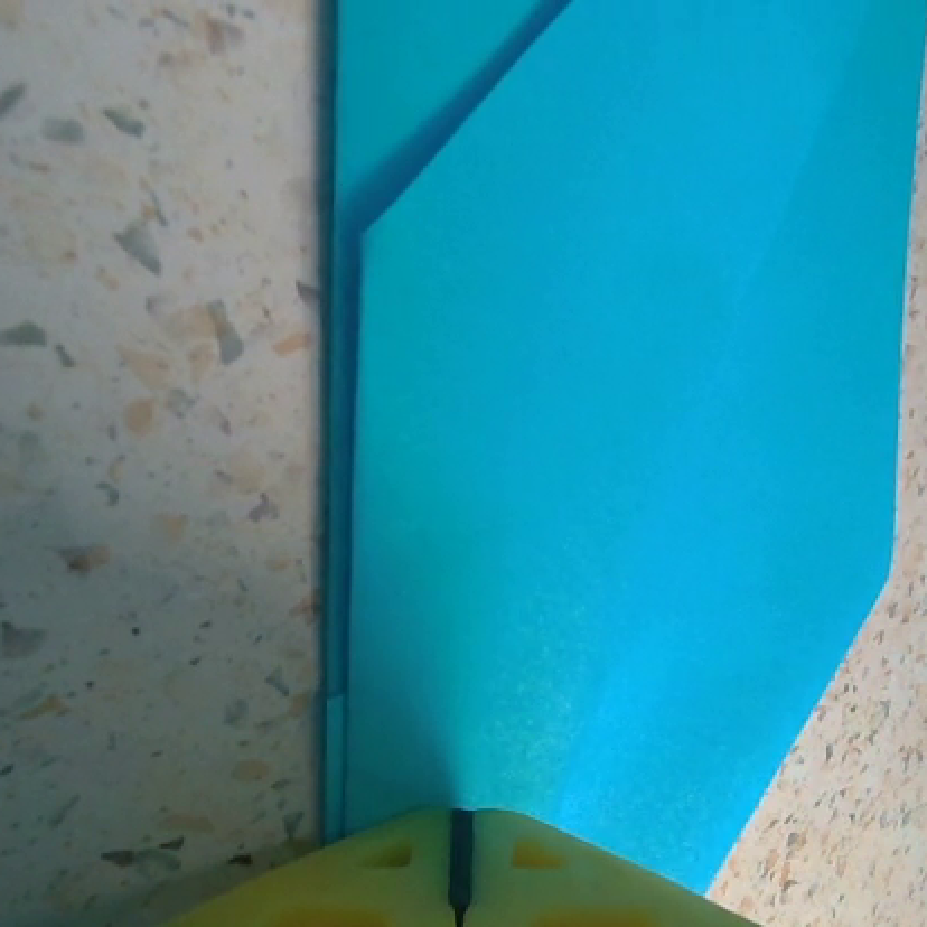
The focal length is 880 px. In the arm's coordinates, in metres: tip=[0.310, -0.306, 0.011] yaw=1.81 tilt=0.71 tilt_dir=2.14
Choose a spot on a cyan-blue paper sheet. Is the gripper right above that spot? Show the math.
Cyan-blue paper sheet: pixel (621, 218)
Where the gripper would land: (447, 845)
Gap right in the image ≈ 0.021 m
Gap up in the image ≈ 0.066 m
Image right, in the arm's axes = (cos(yaw), sin(yaw)) = (cos(1.81), sin(1.81)) = (-0.237, 0.972)
Image up, in the arm's axes = (-sin(yaw), cos(yaw)) = (-0.972, -0.237)
Move = gap right × image right + gap up × image up = 0.021 × (-0.237, 0.972) + 0.066 × (-0.972, -0.237) = (-0.069, 0.005) m
Target = tip + move = (0.310, -0.306) + (-0.069, 0.005) = (0.241, -0.301) m
Distance to move = √((-0.069)² + 0.005²) = 0.069 m
Lined up (within 0.02 m)? 0.069 ≥ 0.02, so no
